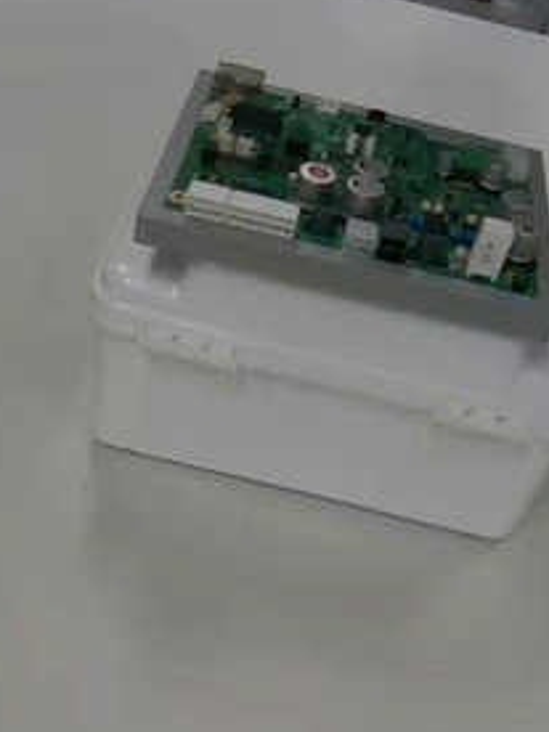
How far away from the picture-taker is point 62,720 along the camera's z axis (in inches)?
17.13

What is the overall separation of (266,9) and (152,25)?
0.14 meters

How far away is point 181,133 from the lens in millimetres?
552

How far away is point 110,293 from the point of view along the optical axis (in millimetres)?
505

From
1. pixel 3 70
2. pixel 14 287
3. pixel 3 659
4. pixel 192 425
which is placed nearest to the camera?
pixel 3 659

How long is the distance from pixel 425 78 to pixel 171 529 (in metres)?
0.66

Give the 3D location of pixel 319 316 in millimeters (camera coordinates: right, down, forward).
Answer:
(20, -21, 493)

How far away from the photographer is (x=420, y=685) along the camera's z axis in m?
0.49

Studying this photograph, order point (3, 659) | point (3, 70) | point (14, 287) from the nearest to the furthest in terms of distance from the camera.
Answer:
point (3, 659), point (14, 287), point (3, 70)

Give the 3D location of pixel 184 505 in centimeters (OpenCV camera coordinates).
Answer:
(-4.8, 7.5, 55.3)

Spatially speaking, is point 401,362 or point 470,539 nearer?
point 401,362

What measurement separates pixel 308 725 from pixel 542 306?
0.22m

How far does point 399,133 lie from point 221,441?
189mm

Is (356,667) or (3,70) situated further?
(3,70)

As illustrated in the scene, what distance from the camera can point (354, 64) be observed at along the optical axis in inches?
41.28

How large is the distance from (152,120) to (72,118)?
6.4 cm

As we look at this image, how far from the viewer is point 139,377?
1.713 ft

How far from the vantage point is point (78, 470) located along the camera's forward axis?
55.7 centimetres

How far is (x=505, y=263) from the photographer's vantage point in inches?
20.38

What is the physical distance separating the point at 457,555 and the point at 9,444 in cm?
25.2

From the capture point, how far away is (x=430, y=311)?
18.81 inches

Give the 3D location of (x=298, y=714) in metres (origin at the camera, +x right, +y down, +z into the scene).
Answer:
(0.011, 0.161, 0.462)
